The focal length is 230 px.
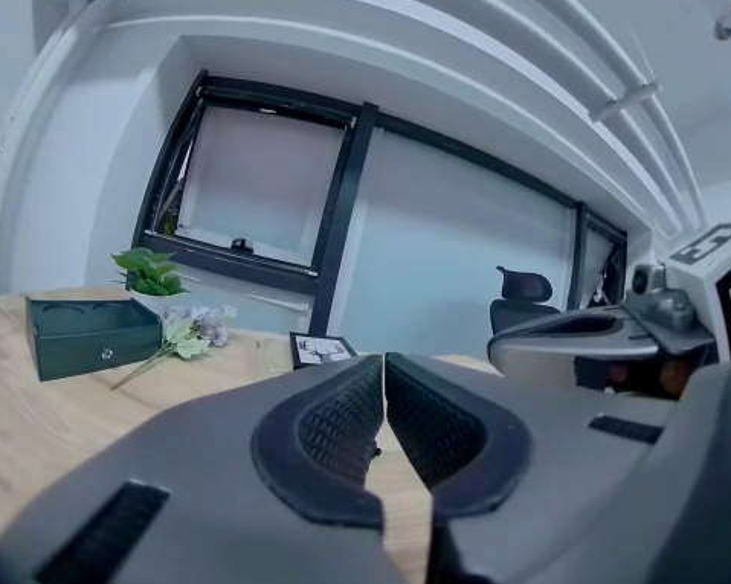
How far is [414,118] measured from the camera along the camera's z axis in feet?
3.090

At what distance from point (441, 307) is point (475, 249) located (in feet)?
1.270

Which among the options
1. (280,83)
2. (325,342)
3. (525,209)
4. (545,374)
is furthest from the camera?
(525,209)

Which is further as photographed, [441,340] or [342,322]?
[441,340]

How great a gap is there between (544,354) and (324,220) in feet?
3.259

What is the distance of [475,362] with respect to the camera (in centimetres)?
80.0

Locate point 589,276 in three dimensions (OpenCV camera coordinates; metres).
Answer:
(2.105, -0.047, 1.623)

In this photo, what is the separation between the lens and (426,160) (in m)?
1.074

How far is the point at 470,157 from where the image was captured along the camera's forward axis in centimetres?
107.2

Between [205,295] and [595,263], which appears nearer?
[205,295]

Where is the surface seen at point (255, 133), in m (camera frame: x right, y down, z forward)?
(-0.586, -0.786, 0.950)

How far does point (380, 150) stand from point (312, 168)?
367 millimetres

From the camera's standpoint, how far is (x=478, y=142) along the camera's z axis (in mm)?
996

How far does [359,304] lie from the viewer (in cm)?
114.6

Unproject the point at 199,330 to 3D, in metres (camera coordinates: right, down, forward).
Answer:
(-0.379, 0.099, 0.479)

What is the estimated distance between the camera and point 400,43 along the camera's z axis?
631 mm

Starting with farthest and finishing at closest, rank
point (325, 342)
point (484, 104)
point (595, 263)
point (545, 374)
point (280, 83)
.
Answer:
point (595, 263) > point (280, 83) > point (484, 104) > point (325, 342) > point (545, 374)

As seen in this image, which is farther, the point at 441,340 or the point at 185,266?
the point at 441,340

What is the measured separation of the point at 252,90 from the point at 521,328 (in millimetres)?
1390

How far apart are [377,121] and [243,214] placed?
2.747 feet

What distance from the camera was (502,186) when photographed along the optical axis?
46.16 inches

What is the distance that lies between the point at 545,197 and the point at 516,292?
937mm

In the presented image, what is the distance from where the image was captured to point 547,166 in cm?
99.3
